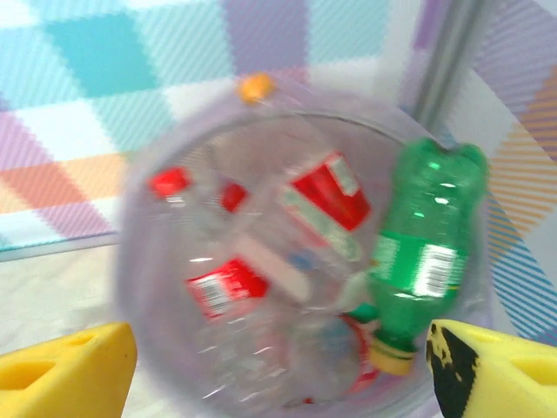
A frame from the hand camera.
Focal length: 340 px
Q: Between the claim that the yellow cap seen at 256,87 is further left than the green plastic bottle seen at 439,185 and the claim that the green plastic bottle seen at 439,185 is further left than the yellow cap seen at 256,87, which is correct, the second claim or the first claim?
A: the first claim
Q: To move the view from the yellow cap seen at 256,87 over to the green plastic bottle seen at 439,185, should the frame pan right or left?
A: right
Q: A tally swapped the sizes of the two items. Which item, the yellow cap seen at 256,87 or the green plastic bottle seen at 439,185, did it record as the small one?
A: the green plastic bottle
